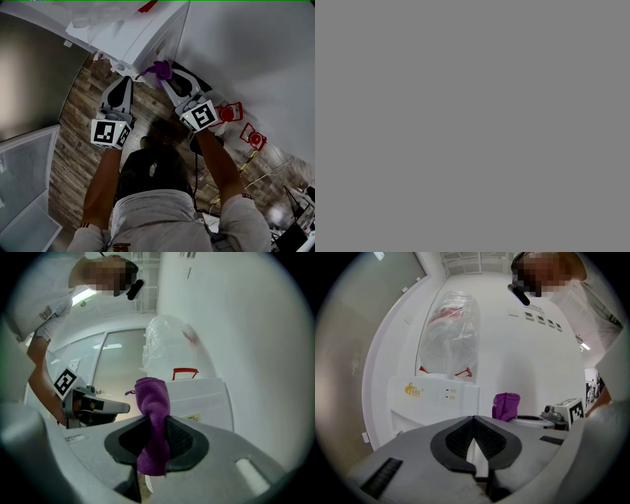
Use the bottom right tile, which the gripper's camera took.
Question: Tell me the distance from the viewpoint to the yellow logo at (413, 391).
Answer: 14.2 centimeters

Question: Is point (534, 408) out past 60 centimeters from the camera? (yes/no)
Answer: no

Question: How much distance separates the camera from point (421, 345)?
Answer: 21.7 centimeters

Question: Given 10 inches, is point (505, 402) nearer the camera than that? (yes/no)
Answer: yes

